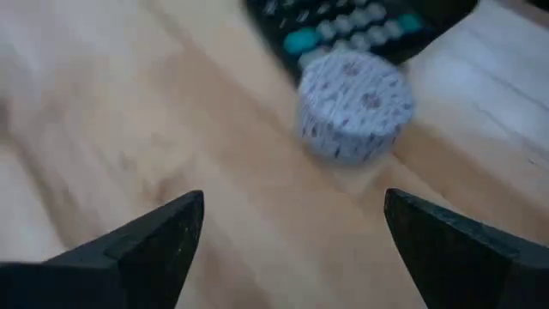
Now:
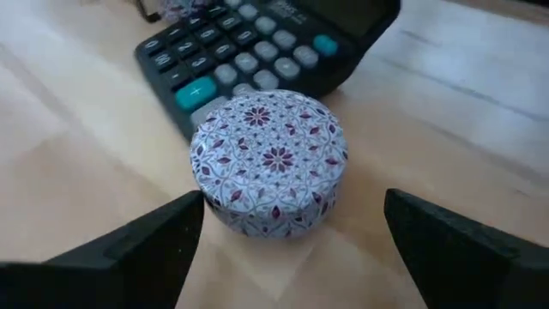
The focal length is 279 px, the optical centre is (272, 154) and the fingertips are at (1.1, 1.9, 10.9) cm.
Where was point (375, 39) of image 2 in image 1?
[450, 25]
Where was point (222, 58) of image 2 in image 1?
[324, 16]
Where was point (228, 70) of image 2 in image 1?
[329, 28]
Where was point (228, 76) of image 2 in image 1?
[329, 34]
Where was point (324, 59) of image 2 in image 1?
[407, 34]
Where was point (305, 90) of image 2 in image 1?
[388, 56]
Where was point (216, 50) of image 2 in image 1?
[317, 10]
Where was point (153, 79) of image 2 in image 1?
[263, 23]
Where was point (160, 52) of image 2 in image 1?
[269, 2]
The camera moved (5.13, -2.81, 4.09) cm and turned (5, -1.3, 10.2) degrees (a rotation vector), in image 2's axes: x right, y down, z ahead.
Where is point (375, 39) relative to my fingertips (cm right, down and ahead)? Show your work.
In image 1: (450, 25)
Lens distortion: small
With the camera's turn undone = (450, 25) rotated by (-5, 1.3, -10.2) degrees = (429, 23)
Disparity in x = 429 − 375 = 54 px
Pixels from centre = 429 − 272 = 157 px
Depth = (focal length × move right − pixels from centre × move ahead) / disparity = (279 × 5.13 − 157 × 4.09) / 54 = (1431.27 − 642.13) / 54 = 789.14 / 54 = 14.6 cm
Right of the camera = (x − centre x) × depth / focal length = (375 − 272) × 14.6 / 279 = 5.4 cm
Down from the camera = (y − centre y) × depth / focal length = (39 − 154) × 14.6 / 279 = -6.0 cm
Offset = (right, down, depth) − fingertips = (5.4, -6.0, 14.6) − (1.1, 1.9, 10.9) = (4.3, -7.9, 3.7) cm
Between the fingers? no
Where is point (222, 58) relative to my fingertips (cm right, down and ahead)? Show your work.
In image 1: (324, 16)
Lens distortion: small
With the camera's turn undone = (324, 16) rotated by (-5, 1.3, -10.2) degrees = (306, 37)
Disparity in x = 306 − 222 = 84 px
Pixels from centre = 306 − 272 = 34 px
Depth = (focal length × move right − pixels from centre × move ahead) / disparity = (279 × 5.13 − 34 × 4.09) / 84 = (1431.27 − 139.06) / 84 = 1292.21 / 84 = 15.4 cm
Right of the camera = (x − centre x) × depth / focal length = (222 − 272) × 15.4 / 279 = -2.8 cm
Down from the camera = (y − centre y) × depth / focal length = (58 − 154) × 15.4 / 279 = -5.3 cm
Offset = (right, down, depth) − fingertips = (-2.8, -5.3, 15.4) − (1.1, 1.9, 10.9) = (-3.9, -7.2, 4.5) cm
Between the fingers? no
